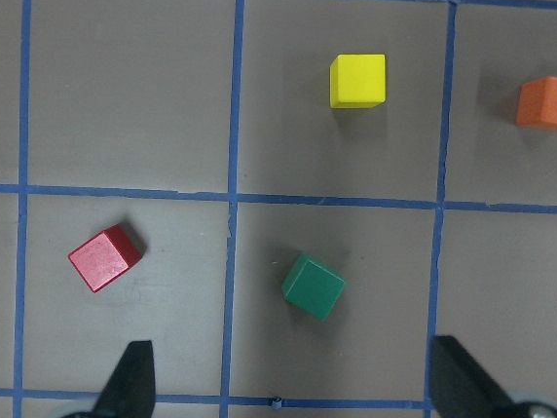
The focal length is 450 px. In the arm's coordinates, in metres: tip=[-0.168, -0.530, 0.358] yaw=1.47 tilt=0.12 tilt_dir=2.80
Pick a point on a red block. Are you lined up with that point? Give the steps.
Red block: at (101, 259)
Going straight down, the gripper lands at: (257, 238)
Gap right in the picture ≈ -0.163 m
Gap up in the picture ≈ -0.014 m
Picture right, in the arm's axes = (cos(yaw), sin(yaw)) = (cos(1.47), sin(1.47)) = (0.101, 0.995)
Picture up, in the arm's axes = (-sin(yaw), cos(yaw)) = (-0.995, 0.101)
Move = gap right × picture right + gap up × picture up = -0.163 × (0.101, 0.995) + (-0.014) × (-0.995, 0.101) = (-0.003, -0.164) m
New position = tip + move = (-0.168, -0.530) + (-0.003, -0.164) = (-0.171, -0.694) m
Length of the move = √((-0.003)² + (-0.164)²) = 0.164 m
Lined up (within 0.02 m)? 0.164 ≥ 0.02, so no
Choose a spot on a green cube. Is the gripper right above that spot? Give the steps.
Green cube: at (312, 286)
Going straight down, the gripper lands at: (257, 238)
Gap right in the picture ≈ 0.055 m
Gap up in the picture ≈ -0.048 m
Picture right, in the arm's axes = (cos(yaw), sin(yaw)) = (cos(1.47), sin(1.47)) = (0.101, 0.995)
Picture up, in the arm's axes = (-sin(yaw), cos(yaw)) = (-0.995, 0.101)
Move = gap right × picture right + gap up × picture up = 0.055 × (0.101, 0.995) + (-0.048) × (-0.995, 0.101) = (0.053, 0.050) m
New position = tip + move = (-0.168, -0.530) + (0.053, 0.050) = (-0.115, -0.480) m
Length of the move = √(0.053² + 0.050²) = 0.073 m
Lined up (within 0.02 m)? 0.073 ≥ 0.02, so no
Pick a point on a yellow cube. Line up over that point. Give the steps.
Yellow cube: at (357, 74)
Going straight down, the gripper lands at: (257, 238)
Gap right in the picture ≈ 0.106 m
Gap up in the picture ≈ 0.173 m
Picture right, in the arm's axes = (cos(yaw), sin(yaw)) = (cos(1.47), sin(1.47)) = (0.101, 0.995)
Picture up, in the arm's axes = (-sin(yaw), cos(yaw)) = (-0.995, 0.101)
Move = gap right × picture right + gap up × picture up = 0.106 × (0.101, 0.995) + 0.173 × (-0.995, 0.101) = (-0.161, 0.123) m
New position = tip + move = (-0.168, -0.530) + (-0.161, 0.123) = (-0.329, -0.407) m
Length of the move = √((-0.161)² + 0.123²) = 0.203 m
Lined up before the move (within 0.02 m)? 0.203 ≥ 0.02, so no
